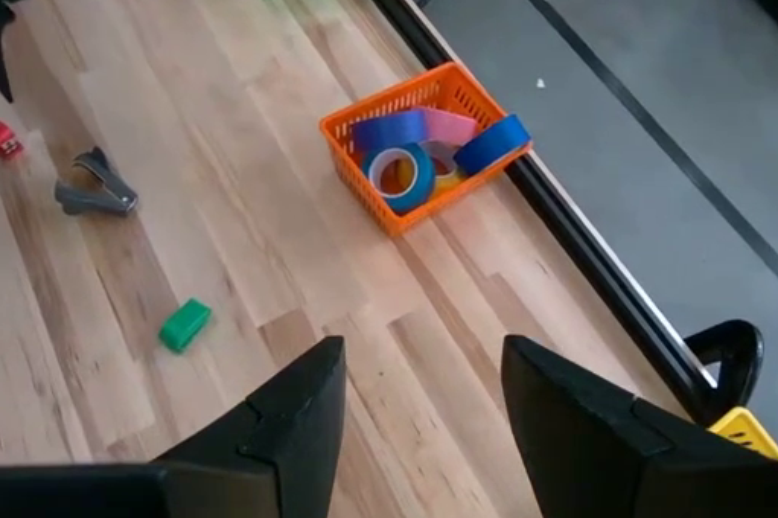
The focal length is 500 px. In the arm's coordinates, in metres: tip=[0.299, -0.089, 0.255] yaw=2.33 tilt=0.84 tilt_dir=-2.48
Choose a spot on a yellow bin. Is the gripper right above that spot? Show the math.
Yellow bin: at (737, 427)
Where the gripper would land: (357, 469)
Error right in the picture ~ 0.269 m
Error up in the picture ~ 0.028 m
Picture right, in the arm's axes = (cos(yaw), sin(yaw)) = (cos(2.33), sin(2.33)) = (-0.688, 0.725)
Picture up, in the arm's axes = (-sin(yaw), cos(yaw)) = (-0.725, -0.688)
Move = error right * picture right + error up * picture up = 0.269 * (-0.688, 0.725) + 0.028 * (-0.725, -0.688) = (-0.205, 0.176) m
Goal = tip + move = (0.299, -0.089) + (-0.205, 0.176) = (0.094, 0.087) m
Length of the move = sqrt((-0.205)**2 + 0.176**2) = 0.270 m
Lined up (within 0.02 m)? 0.270 >= 0.02, so no
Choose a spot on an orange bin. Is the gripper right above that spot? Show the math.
Orange bin: at (443, 89)
Where the gripper would land: (357, 469)
Error right in the picture ~ 0.068 m
Error up in the picture ~ 0.331 m
Picture right, in the arm's axes = (cos(yaw), sin(yaw)) = (cos(2.33), sin(2.33)) = (-0.688, 0.725)
Picture up, in the arm's axes = (-sin(yaw), cos(yaw)) = (-0.725, -0.688)
Move = error right * picture right + error up * picture up = 0.068 * (-0.688, 0.725) + 0.331 * (-0.725, -0.688) = (-0.287, -0.178) m
Goal = tip + move = (0.299, -0.089) + (-0.287, -0.178) = (0.012, -0.267) m
Length of the move = sqrt((-0.287)**2 + (-0.178)**2) = 0.338 m
Lined up (within 0.02 m)? 0.338 >= 0.02, so no
